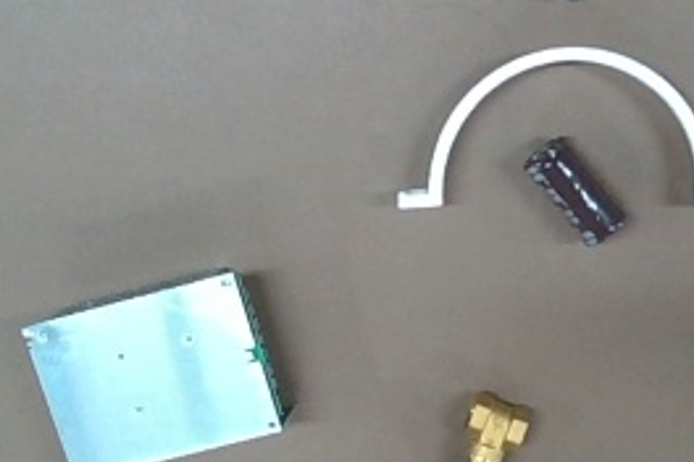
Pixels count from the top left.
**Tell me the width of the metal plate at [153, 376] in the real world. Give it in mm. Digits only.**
133

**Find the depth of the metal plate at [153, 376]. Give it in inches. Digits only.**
23.2

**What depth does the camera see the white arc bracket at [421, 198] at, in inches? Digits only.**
23.0

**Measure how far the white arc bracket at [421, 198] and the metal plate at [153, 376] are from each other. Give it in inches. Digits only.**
7.4

